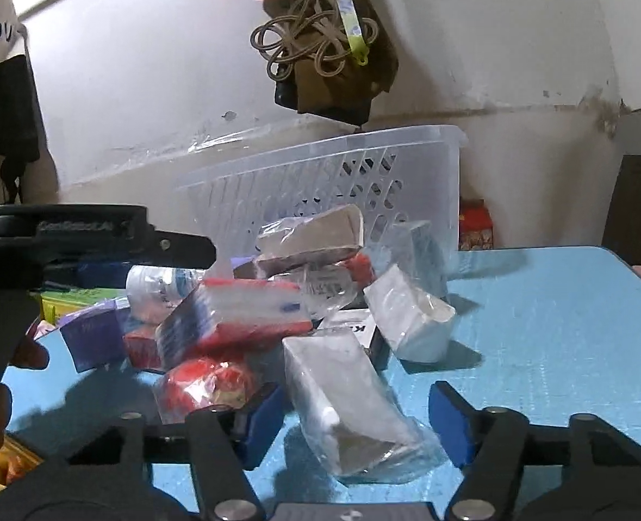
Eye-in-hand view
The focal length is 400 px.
1. depth from camera for the point at (528, 436)
It's 7.5 cm away.
2. is the camera less than 50 cm away from the point at (70, 6)
(yes/no)
no
3. Estimate the distance between the camera and the point at (38, 90).
I'd say 104.8 cm.
4. What's the camera depth reading for the point at (492, 173)?
Its depth is about 105.0 cm.
5. Give the 3D distance separating the point at (493, 319) and the point at (592, 357).
That's roughly 7.7 cm.
